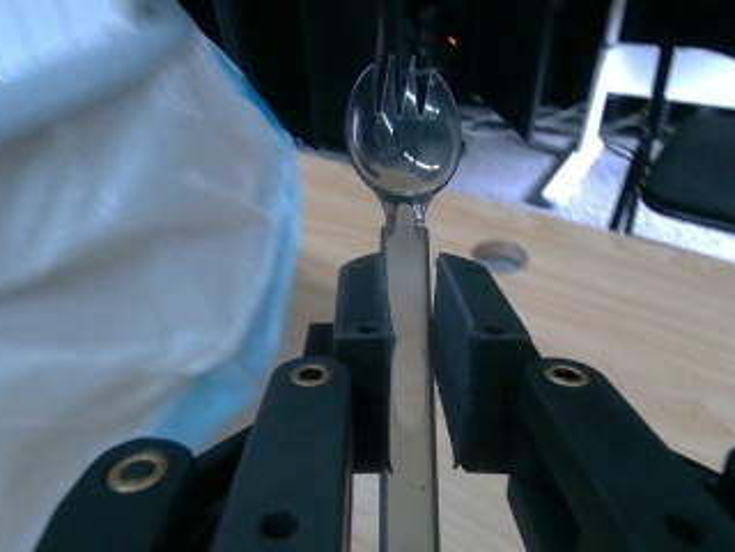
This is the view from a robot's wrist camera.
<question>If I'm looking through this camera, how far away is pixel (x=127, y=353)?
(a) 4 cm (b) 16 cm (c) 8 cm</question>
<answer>b</answer>
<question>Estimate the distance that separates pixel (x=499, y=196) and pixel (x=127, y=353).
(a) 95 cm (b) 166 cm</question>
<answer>b</answer>
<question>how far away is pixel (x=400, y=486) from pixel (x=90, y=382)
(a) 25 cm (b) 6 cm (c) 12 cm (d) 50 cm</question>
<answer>c</answer>
